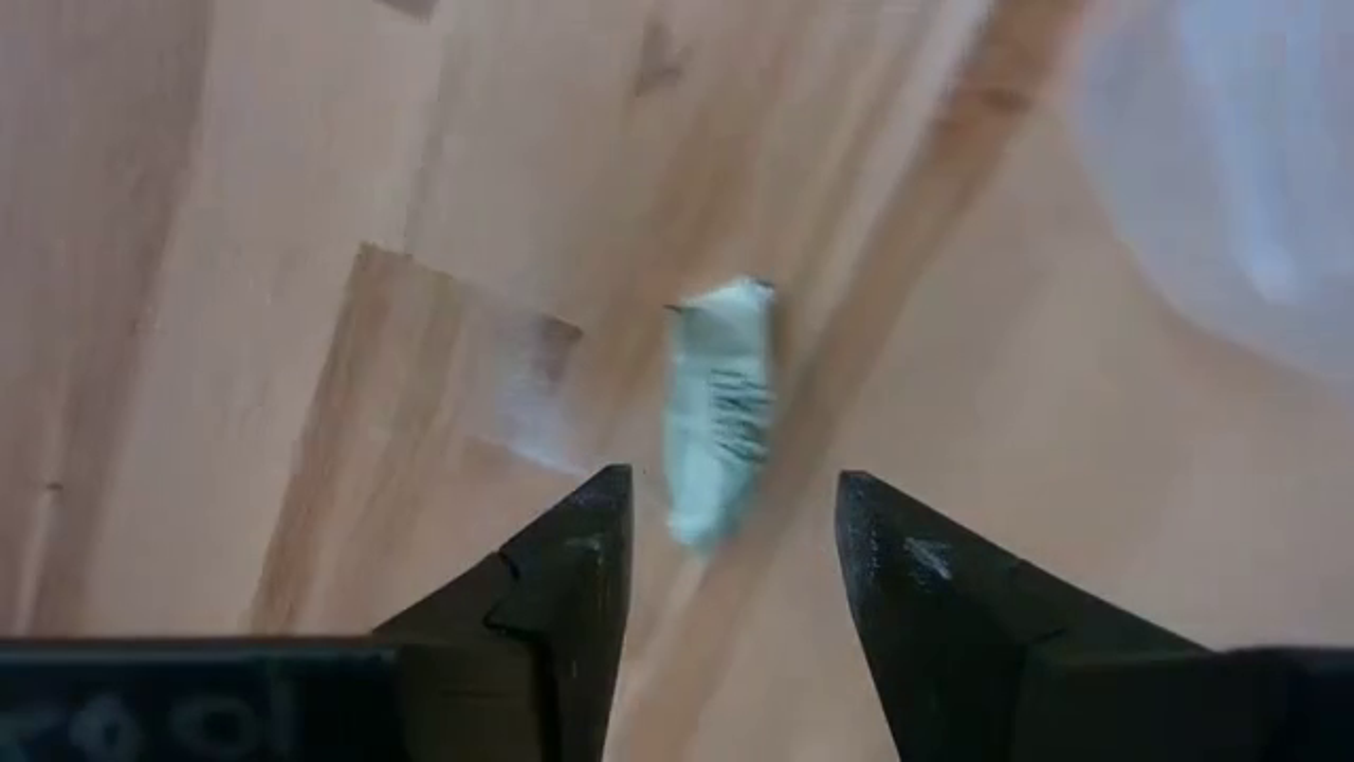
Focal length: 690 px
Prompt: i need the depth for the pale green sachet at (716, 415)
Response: 5.3 in

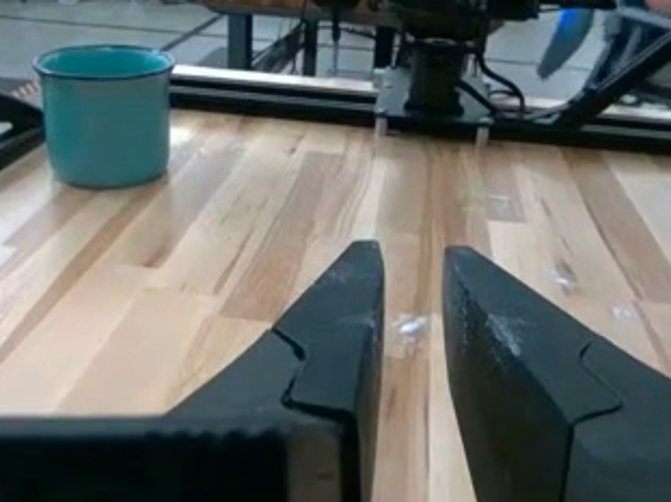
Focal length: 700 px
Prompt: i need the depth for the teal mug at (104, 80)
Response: 21.0 in

